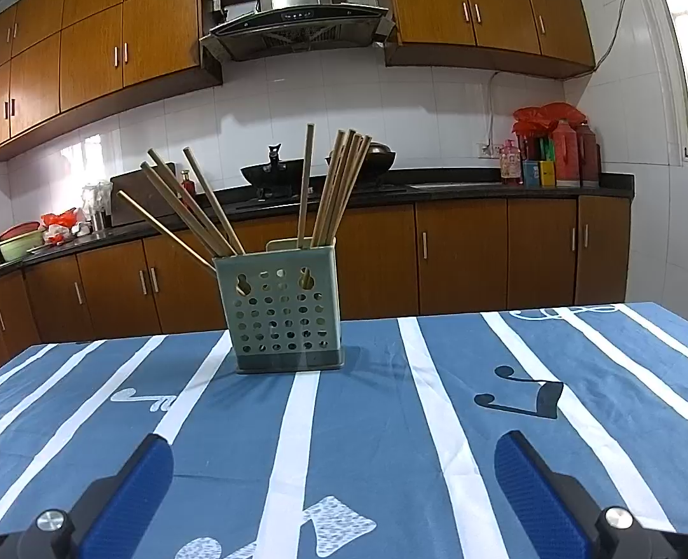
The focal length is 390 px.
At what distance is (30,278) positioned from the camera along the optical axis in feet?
4.81

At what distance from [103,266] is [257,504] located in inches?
63.37

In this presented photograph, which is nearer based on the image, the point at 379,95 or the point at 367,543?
the point at 367,543

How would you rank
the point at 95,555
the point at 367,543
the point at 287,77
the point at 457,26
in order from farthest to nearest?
the point at 287,77, the point at 457,26, the point at 367,543, the point at 95,555

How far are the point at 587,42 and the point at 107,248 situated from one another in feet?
8.56

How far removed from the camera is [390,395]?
14.53 inches

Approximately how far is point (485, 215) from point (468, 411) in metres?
1.36

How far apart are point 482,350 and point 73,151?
96.77 inches

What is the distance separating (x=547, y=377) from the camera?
1.215ft

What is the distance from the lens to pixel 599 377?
0.35 m

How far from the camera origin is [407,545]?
19.4cm

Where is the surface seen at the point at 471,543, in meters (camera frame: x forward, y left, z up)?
(0.188, -0.080, -0.157)

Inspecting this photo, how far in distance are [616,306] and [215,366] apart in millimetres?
642

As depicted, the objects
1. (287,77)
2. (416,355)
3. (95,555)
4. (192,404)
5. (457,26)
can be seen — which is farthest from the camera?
(287,77)

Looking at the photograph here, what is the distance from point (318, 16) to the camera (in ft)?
4.70

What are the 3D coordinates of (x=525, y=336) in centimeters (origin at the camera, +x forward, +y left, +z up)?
(47.9, -24.3, -7.0)

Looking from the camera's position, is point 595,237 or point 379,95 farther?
point 379,95

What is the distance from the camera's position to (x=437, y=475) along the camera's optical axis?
0.830 ft

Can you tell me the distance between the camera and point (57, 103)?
1463mm

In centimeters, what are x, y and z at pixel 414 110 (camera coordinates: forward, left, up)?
(194.9, -38.0, 91.9)

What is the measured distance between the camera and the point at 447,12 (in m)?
1.50

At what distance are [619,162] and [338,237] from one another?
1511 millimetres

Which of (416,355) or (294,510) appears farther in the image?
(416,355)
